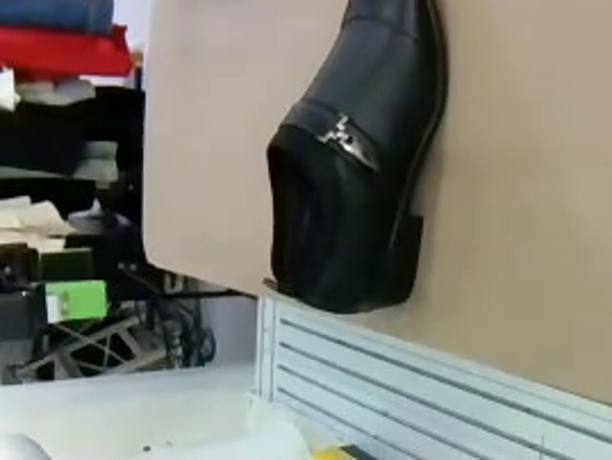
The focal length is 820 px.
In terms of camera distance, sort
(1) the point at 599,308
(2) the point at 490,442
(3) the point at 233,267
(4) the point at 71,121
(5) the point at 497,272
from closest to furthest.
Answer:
(1) the point at 599,308 < (5) the point at 497,272 < (2) the point at 490,442 < (3) the point at 233,267 < (4) the point at 71,121

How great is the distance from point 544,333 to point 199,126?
1.791 ft

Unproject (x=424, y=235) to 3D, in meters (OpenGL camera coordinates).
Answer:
(0.085, -0.004, -0.598)

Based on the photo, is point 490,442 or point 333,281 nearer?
point 333,281

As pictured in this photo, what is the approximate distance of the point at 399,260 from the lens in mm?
580

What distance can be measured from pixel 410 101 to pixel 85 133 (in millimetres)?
1411

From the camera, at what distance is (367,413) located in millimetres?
900

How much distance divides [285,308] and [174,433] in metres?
1.133

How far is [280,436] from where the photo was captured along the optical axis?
0.987m

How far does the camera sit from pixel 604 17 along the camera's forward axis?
457mm

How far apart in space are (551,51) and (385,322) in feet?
0.826

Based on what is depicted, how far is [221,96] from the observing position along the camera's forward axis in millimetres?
888

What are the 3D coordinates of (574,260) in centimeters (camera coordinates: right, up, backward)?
(15.9, -1.6, -47.6)

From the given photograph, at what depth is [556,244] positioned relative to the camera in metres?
0.488

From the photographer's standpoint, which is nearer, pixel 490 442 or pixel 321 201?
pixel 321 201

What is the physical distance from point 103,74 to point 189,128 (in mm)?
1001

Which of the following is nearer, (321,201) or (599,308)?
(599,308)

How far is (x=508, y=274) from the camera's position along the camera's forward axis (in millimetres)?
524

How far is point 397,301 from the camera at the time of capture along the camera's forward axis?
605mm

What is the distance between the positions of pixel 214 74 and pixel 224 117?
5.4 centimetres

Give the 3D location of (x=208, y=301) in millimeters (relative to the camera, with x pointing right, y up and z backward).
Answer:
(-383, -270, -3204)

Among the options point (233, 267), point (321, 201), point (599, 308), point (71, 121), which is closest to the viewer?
point (599, 308)

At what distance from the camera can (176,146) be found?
3.246ft
